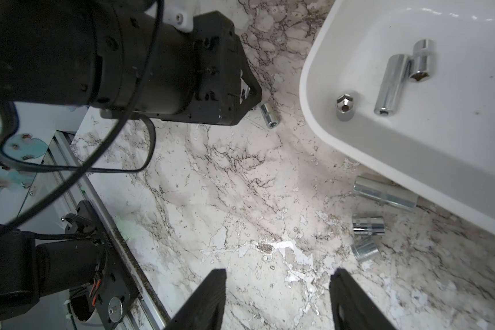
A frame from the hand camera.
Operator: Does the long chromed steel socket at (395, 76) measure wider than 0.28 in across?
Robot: yes
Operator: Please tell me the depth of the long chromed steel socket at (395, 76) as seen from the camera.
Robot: Roughly 16.8 cm from the viewpoint.
